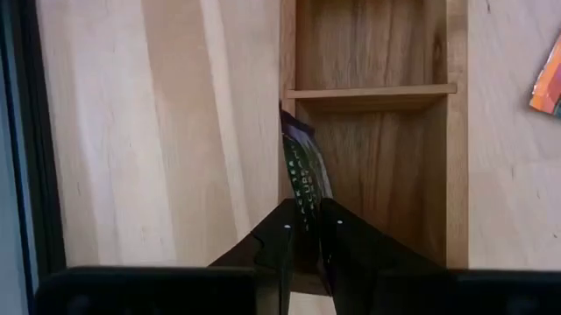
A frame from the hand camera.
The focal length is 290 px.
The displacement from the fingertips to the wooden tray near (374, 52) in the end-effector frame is 41mm to the right, 59mm up and 75mm forward.
